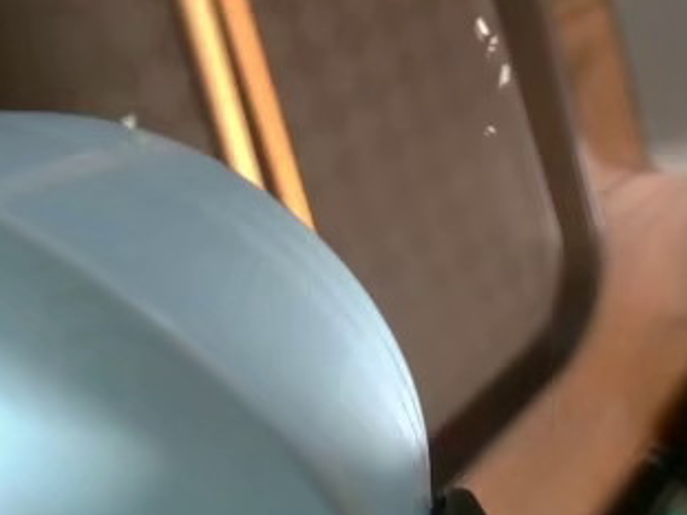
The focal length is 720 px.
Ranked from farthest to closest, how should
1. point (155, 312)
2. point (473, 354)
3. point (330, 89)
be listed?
point (473, 354)
point (330, 89)
point (155, 312)

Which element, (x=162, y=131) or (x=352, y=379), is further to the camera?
(x=162, y=131)

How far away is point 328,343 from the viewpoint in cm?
8.4

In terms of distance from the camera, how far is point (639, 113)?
0.316 meters

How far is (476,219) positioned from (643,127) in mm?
115

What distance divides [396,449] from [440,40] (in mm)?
189

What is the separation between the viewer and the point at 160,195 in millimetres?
84

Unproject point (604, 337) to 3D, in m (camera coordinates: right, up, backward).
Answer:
(0.120, -0.037, -0.319)

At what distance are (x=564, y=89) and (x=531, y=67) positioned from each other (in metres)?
0.016

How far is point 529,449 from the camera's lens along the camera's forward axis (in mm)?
294

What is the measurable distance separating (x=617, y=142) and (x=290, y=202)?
173mm

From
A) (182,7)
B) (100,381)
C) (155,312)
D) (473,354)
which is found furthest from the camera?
(473,354)

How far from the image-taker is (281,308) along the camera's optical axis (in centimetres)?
8.1

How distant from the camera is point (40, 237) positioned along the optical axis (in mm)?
65

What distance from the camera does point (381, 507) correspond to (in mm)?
72

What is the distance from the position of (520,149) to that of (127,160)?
20.7 centimetres

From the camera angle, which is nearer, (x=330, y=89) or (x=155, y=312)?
(x=155, y=312)

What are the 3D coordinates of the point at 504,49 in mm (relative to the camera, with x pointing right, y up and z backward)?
(60, 77, -261)

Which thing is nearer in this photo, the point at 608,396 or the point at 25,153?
the point at 25,153

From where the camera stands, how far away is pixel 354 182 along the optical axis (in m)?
0.228

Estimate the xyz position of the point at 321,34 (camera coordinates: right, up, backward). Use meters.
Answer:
(-0.006, 0.066, -0.216)

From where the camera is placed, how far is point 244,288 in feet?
0.258

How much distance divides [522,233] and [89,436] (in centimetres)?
19.3
